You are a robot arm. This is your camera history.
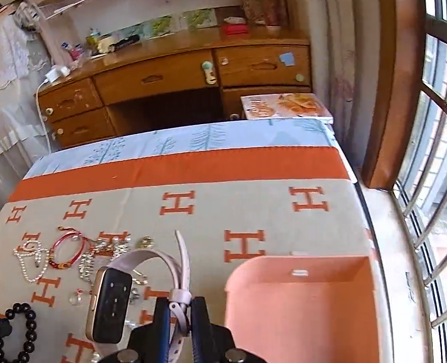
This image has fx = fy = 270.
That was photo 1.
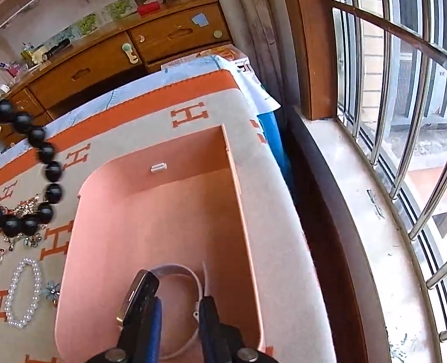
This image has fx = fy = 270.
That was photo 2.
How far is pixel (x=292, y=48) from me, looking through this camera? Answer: About 79.8cm
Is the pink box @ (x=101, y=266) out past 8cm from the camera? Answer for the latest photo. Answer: Yes
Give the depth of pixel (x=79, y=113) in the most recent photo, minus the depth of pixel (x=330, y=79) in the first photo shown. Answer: -39.4cm
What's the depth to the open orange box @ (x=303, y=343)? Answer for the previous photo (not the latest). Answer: About 19.9cm
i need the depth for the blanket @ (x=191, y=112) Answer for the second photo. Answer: About 33.5cm
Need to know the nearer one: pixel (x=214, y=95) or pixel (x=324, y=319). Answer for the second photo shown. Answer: Pixel (x=324, y=319)
